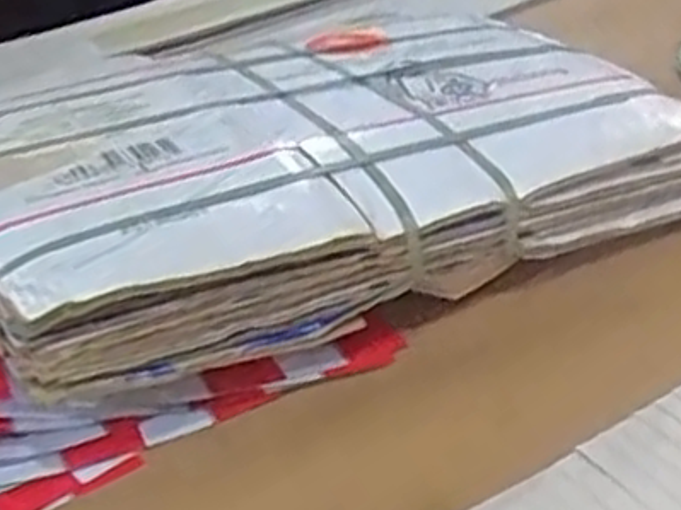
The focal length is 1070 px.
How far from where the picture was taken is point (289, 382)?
0.68 meters

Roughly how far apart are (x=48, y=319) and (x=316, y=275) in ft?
0.49

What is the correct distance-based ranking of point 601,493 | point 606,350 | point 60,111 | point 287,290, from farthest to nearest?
point 60,111, point 606,350, point 287,290, point 601,493

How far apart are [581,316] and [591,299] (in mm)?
18

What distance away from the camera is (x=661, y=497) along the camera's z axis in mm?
547

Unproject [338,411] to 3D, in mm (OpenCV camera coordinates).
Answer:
(0, 92, 638)

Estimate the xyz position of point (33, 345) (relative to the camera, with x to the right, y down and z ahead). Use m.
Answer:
(-0.151, 0.045, 0.559)

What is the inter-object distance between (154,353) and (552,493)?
225mm

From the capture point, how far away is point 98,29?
124.1 centimetres

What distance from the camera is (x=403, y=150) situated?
69.7cm

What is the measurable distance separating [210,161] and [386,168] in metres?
0.11

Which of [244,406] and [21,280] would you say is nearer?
[21,280]

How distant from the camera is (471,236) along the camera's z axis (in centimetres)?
66.2

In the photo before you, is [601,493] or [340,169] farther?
[340,169]

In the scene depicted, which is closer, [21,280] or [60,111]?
[21,280]

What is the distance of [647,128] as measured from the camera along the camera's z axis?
74.2 centimetres

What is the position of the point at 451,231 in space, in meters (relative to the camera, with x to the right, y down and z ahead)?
(0.068, -0.015, 0.653)

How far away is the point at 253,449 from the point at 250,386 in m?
0.05

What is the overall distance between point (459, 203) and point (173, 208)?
17.3cm

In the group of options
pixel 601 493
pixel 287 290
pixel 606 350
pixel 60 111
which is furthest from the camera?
pixel 60 111

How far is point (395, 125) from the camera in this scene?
2.375 ft

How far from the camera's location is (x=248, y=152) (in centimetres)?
68.8

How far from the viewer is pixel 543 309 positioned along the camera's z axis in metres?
0.71
